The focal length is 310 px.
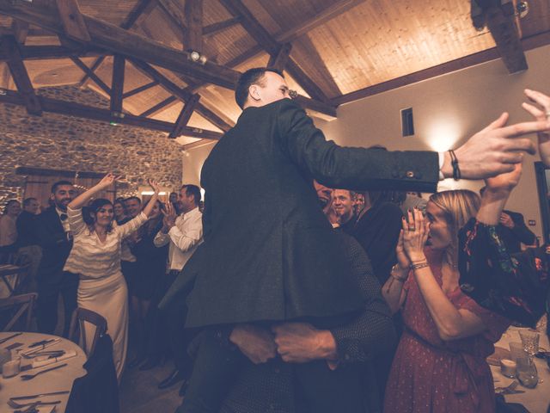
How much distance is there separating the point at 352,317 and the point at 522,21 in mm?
5941

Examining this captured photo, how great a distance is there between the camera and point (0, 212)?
7.84 metres

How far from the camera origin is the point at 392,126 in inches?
250

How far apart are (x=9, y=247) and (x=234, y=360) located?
17.7 feet

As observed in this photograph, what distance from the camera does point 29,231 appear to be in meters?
4.43

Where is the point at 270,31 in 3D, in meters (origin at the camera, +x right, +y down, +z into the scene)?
(-0.09, -3.44, 6.13)

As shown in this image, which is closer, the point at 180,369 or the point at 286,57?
the point at 180,369

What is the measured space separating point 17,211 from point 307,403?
6725 mm

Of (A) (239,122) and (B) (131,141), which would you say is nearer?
(A) (239,122)

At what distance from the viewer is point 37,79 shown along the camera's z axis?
8.07 metres

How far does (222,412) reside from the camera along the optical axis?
2.76 feet

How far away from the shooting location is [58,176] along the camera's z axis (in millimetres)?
8656

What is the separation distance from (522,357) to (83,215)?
3.57m

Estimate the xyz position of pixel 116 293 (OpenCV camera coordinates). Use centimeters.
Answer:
(-147, 81, 290)

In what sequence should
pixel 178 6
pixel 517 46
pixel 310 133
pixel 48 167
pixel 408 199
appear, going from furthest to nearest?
1. pixel 48 167
2. pixel 178 6
3. pixel 517 46
4. pixel 408 199
5. pixel 310 133

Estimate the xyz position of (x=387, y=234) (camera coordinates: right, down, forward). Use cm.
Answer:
(58, 15, 162)

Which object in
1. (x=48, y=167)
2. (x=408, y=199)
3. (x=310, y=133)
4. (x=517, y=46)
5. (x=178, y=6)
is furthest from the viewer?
(x=48, y=167)

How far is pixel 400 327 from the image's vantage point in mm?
1660

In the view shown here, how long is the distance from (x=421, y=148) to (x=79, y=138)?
9.17m

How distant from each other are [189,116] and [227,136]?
7.88 meters

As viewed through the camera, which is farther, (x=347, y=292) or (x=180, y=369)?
(x=180, y=369)

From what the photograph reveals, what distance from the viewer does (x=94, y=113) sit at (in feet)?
23.1

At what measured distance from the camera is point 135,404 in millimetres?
2594
